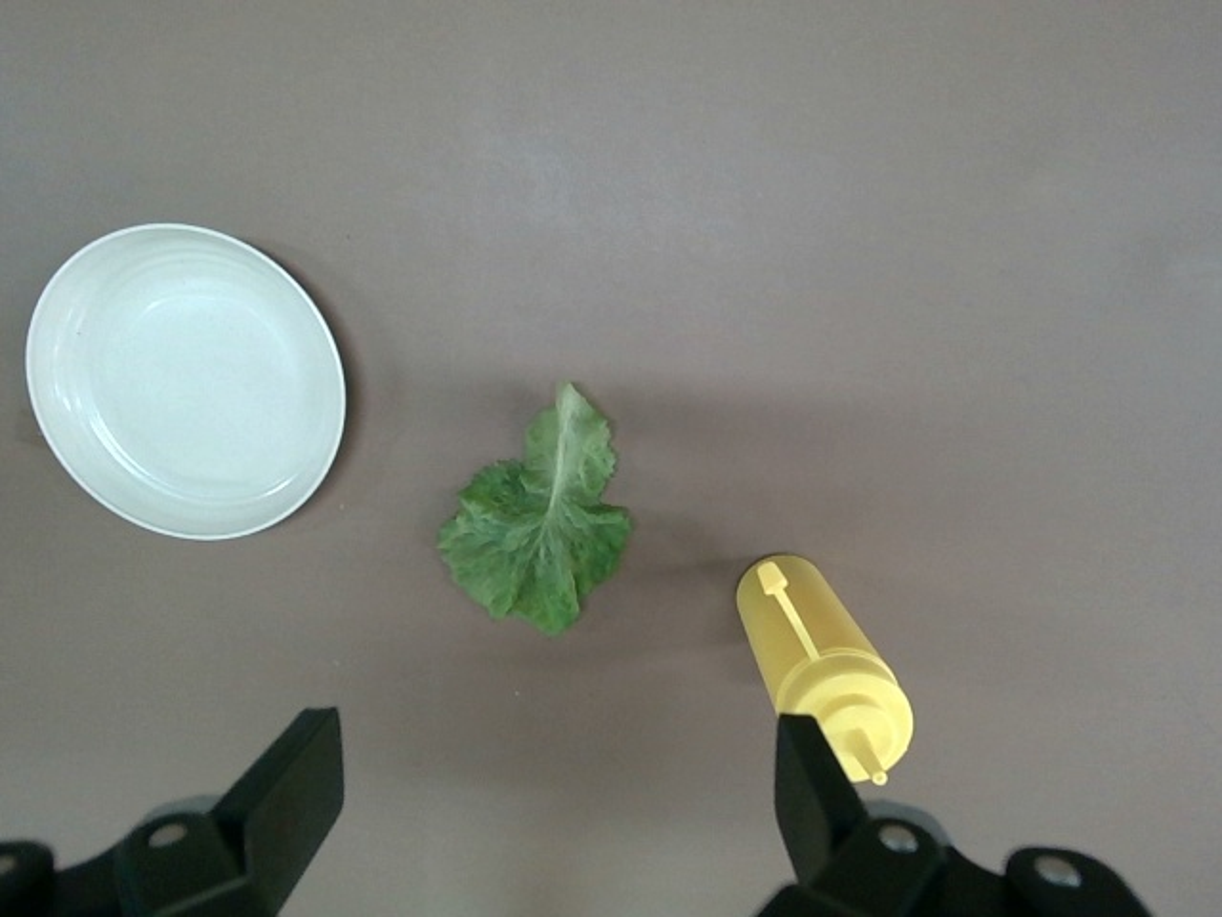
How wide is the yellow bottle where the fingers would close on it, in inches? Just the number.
2.4
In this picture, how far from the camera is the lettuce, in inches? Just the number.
19.1
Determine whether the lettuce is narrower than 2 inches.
no
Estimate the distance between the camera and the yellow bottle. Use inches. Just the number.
14.4
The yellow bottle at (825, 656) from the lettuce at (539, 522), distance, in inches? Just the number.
8.0
